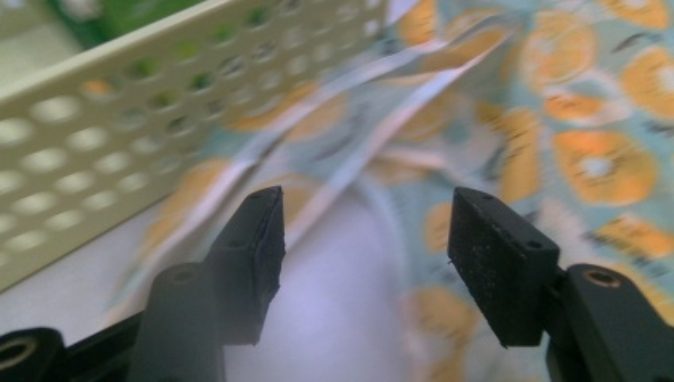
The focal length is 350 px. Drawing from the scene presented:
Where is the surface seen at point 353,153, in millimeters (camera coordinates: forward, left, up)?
(157, -8, 17)

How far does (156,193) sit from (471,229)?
141mm

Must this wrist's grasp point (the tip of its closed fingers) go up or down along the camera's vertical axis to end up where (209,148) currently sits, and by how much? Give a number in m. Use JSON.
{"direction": "up", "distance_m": 0.025}

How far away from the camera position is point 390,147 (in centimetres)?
16.7

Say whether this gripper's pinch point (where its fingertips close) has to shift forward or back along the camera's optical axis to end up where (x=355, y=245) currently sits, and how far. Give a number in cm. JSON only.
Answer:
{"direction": "forward", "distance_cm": 4.0}

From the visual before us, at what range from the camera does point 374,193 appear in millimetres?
158

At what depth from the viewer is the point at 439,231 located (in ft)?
0.480

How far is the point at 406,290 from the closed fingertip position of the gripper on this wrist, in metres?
0.044

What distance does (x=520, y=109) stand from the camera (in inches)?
6.84

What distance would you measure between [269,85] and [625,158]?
0.557ft

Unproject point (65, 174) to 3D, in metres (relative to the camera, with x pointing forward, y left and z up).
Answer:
(0.127, 0.101, 0.006)

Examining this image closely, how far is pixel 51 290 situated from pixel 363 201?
0.469 ft

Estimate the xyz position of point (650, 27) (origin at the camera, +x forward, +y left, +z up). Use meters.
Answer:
(0.193, -0.176, 0.091)

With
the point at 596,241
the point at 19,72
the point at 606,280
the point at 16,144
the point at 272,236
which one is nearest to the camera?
the point at 606,280

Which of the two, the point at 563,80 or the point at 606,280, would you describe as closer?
the point at 606,280

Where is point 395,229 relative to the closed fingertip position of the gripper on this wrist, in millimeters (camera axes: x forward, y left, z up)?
(35, -16, -10)

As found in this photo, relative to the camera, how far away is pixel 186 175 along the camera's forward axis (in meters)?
0.162

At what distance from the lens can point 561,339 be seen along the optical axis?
65 mm

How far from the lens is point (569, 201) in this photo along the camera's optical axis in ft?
0.506

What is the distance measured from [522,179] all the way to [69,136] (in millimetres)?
182

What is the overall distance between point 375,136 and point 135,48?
96 mm

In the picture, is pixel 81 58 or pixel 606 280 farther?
pixel 81 58

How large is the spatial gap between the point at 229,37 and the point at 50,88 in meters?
0.058

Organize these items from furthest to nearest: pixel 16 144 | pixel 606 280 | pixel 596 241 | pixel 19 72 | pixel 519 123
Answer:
pixel 19 72, pixel 519 123, pixel 596 241, pixel 16 144, pixel 606 280

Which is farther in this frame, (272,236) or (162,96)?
(162,96)

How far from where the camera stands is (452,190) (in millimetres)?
157

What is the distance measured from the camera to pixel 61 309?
14.6cm
